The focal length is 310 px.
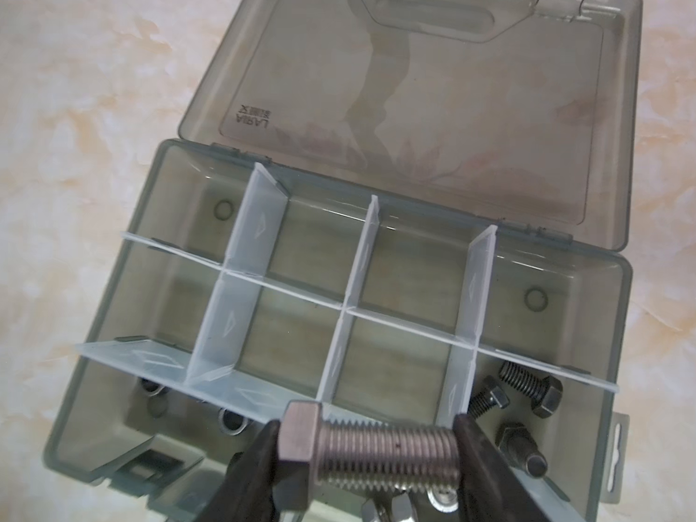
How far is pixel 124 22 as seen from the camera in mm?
301

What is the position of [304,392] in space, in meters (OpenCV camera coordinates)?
(-0.029, 0.086, 0.224)

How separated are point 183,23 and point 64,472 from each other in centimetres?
32.5

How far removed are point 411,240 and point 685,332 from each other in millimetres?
193

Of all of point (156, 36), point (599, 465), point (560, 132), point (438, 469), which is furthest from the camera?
point (156, 36)

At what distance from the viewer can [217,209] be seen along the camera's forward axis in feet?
0.84

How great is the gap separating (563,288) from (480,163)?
0.10 metres

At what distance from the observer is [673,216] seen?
0.20 meters

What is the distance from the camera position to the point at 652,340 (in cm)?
19.5

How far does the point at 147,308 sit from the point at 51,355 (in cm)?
9.2

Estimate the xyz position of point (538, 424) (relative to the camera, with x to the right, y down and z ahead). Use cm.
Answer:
(12.5, 10.0, 19.6)

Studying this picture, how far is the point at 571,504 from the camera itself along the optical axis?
0.528 feet

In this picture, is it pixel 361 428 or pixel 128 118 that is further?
pixel 128 118

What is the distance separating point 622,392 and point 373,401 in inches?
6.53

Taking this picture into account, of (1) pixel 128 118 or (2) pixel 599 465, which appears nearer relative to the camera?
(2) pixel 599 465

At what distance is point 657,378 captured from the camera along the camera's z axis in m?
0.19

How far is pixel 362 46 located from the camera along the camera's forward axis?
258 millimetres

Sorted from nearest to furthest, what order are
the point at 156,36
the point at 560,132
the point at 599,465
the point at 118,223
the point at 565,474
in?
the point at 599,465, the point at 565,474, the point at 560,132, the point at 118,223, the point at 156,36

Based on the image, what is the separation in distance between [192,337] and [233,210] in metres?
0.09

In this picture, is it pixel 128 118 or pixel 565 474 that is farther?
pixel 128 118

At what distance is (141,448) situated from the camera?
0.22 m

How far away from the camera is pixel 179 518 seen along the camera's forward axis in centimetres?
17.9

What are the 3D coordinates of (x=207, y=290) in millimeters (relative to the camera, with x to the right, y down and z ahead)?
(-105, 21, 246)
